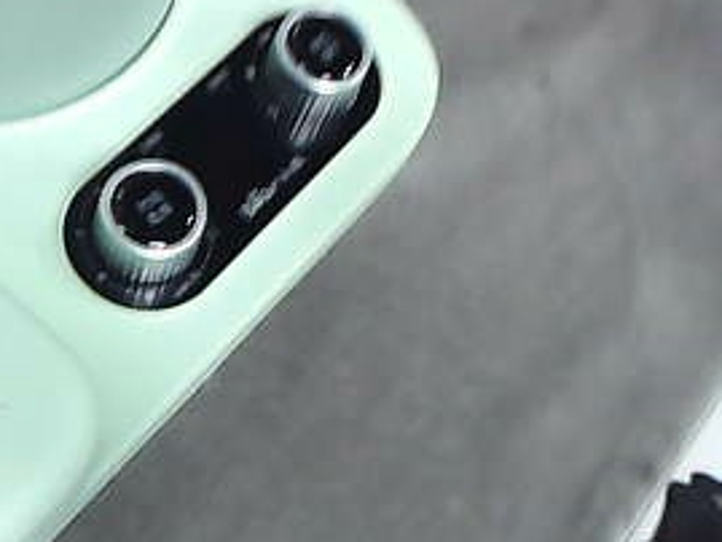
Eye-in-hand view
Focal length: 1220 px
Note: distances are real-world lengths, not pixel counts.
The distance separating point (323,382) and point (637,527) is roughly 0.122 metres.
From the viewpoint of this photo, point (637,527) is 0.449 metres away.
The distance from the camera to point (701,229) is 0.508 metres.
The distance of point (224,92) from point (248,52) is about 0.019 metres.
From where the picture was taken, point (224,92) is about 0.401 metres away.
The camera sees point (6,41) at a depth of 0.331 metres.
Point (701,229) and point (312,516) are 0.203 metres apart.
